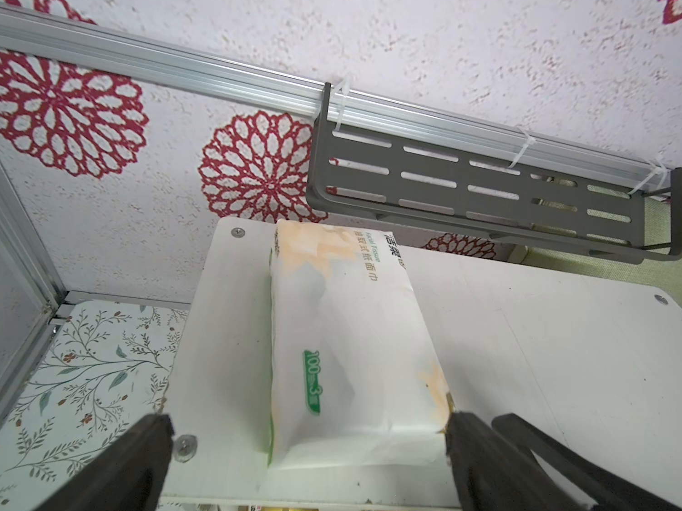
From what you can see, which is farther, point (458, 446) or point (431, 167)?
point (431, 167)

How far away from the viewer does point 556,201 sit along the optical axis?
15.79 inches

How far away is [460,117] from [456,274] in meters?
0.188

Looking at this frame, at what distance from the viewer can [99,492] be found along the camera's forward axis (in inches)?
2.28

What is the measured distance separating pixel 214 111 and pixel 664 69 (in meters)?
0.513

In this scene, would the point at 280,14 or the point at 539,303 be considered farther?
the point at 280,14

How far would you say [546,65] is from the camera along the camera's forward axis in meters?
0.363

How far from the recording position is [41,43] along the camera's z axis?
0.294m

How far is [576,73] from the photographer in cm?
36.9

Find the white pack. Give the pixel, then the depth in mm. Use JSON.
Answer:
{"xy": [350, 345], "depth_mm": 151}

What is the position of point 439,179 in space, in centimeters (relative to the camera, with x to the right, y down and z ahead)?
(11.6, -8.6, 37.9)

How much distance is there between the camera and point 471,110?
0.397 m

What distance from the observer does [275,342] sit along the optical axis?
0.158 metres

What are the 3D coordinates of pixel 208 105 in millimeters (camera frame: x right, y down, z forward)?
(-166, -175, 368)

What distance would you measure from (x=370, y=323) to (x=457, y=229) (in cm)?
25.3

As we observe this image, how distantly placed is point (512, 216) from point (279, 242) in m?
0.313

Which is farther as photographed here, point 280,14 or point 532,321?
point 280,14

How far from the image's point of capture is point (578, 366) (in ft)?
0.857
